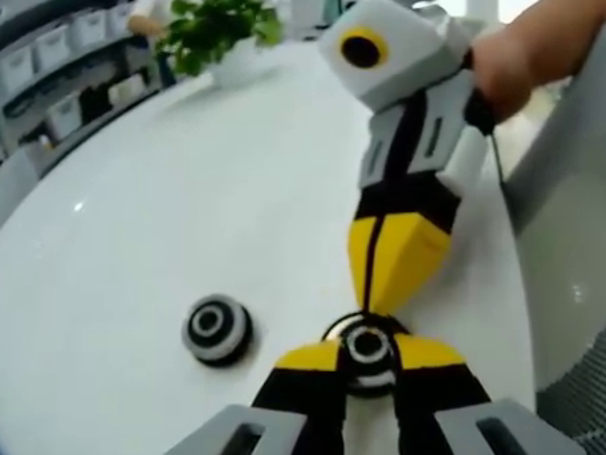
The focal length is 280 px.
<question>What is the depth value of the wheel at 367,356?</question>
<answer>0.119 m</answer>
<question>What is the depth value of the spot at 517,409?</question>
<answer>0.044 m</answer>
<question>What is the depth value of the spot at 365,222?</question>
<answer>0.143 m</answer>
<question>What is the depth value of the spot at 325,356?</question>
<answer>0.096 m</answer>
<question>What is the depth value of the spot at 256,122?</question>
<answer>0.422 m</answer>
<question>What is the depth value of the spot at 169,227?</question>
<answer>0.259 m</answer>
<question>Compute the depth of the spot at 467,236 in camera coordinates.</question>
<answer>0.176 m</answer>
